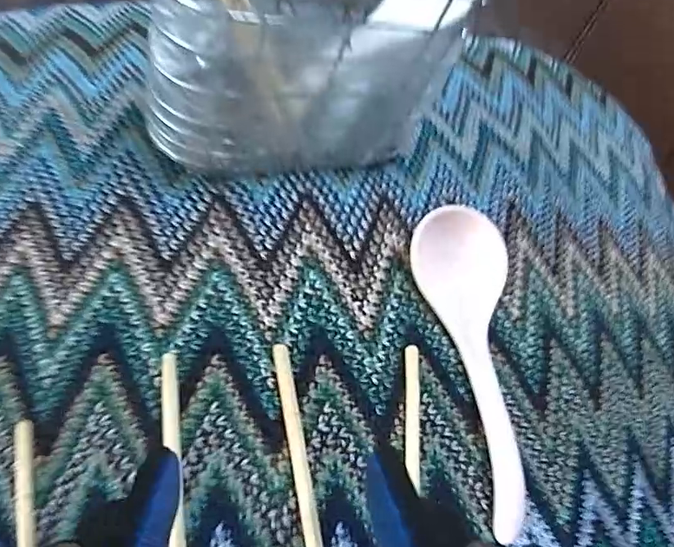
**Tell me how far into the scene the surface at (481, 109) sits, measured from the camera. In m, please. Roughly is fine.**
It's roughly 0.32 m from the lens.

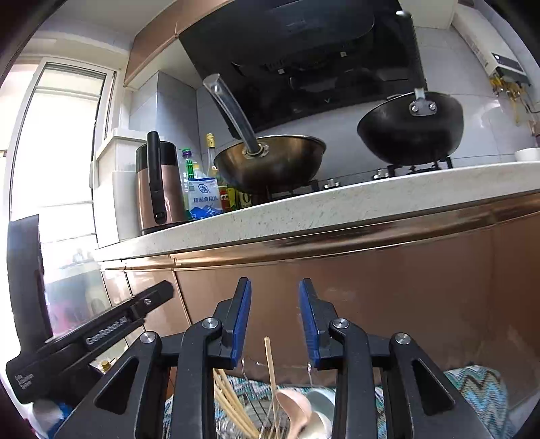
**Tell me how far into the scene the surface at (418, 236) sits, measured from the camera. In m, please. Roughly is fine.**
It's roughly 0.21 m from the lens.

